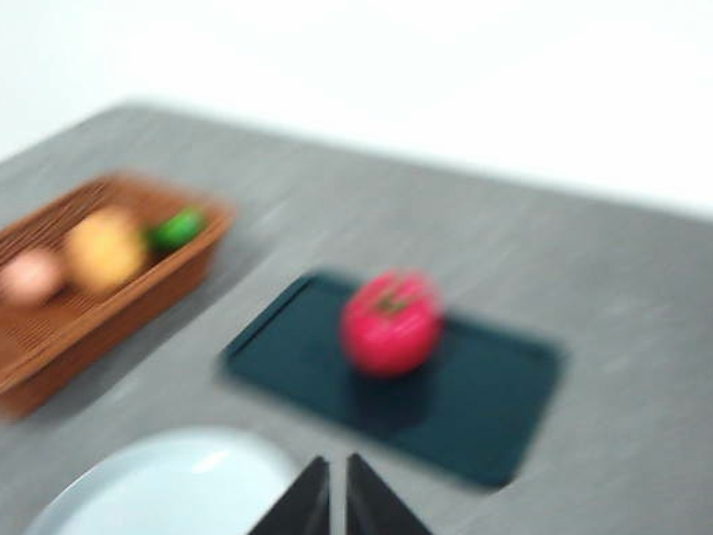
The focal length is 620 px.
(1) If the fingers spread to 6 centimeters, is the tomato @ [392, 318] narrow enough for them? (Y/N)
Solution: N.
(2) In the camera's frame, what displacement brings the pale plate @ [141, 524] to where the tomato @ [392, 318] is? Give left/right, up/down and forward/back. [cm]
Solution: Right by 17.6 centimeters, up by 14.1 centimeters and forward by 5.4 centimeters.
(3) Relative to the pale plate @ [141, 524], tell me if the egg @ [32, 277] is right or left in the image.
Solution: Left.
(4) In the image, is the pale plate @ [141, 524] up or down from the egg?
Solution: Down.
